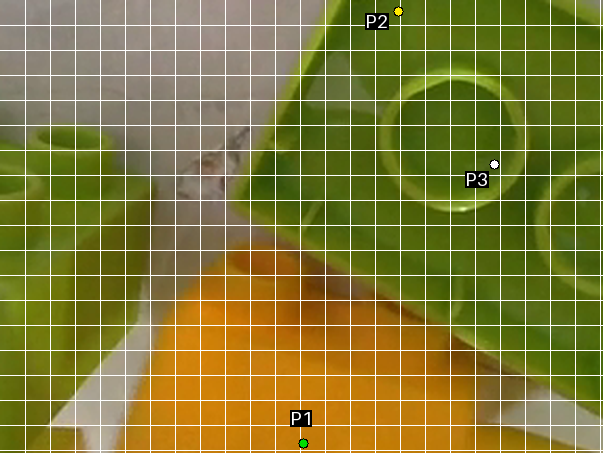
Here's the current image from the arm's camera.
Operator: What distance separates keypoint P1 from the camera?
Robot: 81 millimeters
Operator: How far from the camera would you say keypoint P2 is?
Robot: 74 millimeters
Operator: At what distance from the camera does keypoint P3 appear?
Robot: 76 millimeters
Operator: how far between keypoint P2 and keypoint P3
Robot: 16 millimeters
